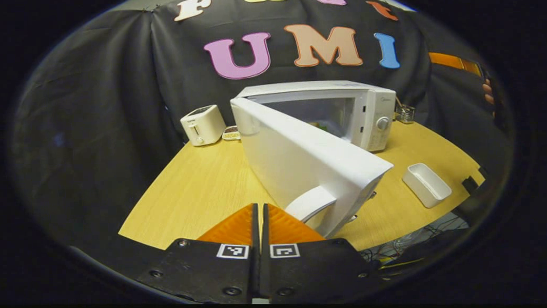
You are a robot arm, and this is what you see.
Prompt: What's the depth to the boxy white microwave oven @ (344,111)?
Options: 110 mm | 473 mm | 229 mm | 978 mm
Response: 473 mm

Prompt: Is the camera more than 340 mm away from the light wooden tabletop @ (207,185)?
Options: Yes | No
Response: Yes

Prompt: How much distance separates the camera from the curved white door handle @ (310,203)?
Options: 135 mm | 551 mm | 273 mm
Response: 135 mm

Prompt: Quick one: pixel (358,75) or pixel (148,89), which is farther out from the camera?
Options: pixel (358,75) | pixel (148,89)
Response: pixel (358,75)

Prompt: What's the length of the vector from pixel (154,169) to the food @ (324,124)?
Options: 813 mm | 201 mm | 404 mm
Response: 813 mm

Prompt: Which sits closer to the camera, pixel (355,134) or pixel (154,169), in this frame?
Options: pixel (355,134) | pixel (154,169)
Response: pixel (355,134)

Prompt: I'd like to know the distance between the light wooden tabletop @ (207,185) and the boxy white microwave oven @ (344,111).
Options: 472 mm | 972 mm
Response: 472 mm

